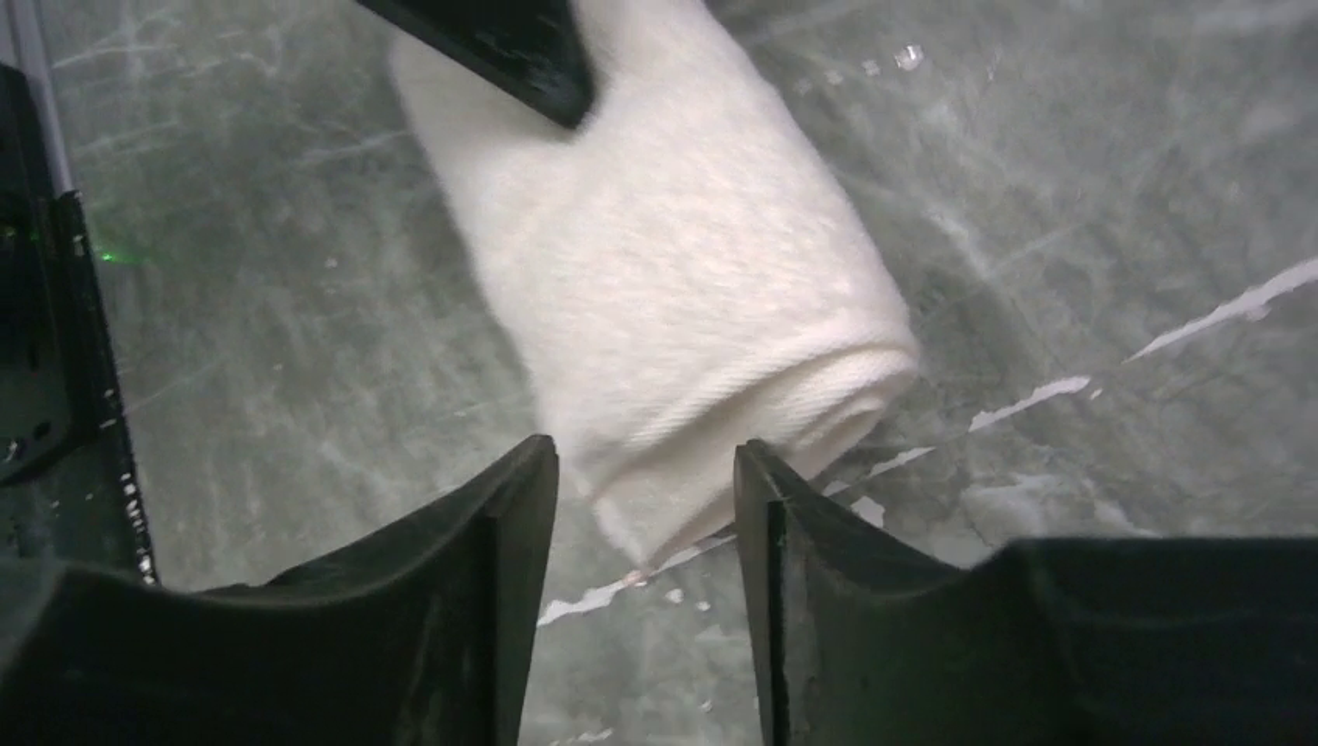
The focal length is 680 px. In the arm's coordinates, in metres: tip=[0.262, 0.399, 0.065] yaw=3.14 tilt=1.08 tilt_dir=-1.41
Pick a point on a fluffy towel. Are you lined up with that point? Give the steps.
Fluffy towel: pixel (693, 296)
Where the gripper would land if lowered vertically: (645, 454)
Error right in the image ≈ 0.012 m
Error up in the image ≈ 0.033 m
Image right, in the arm's axes = (cos(yaw), sin(yaw)) = (cos(3.14), sin(3.14)) = (-1.000, 0.002)
Image up, in the arm's axes = (-sin(yaw), cos(yaw)) = (-0.002, -1.000)
Move = error right × image right + error up × image up = 0.012 × (-1.000, 0.002) + 0.033 × (-0.002, -1.000) = (-0.012, -0.033) m
Target = tip + move = (0.262, 0.399) + (-0.012, -0.033) = (0.250, 0.366) m
Length of the move = √((-0.012)² + (-0.033)²) = 0.035 m
Lined up (within 0.02 m)? 0.035 ≥ 0.02, so no
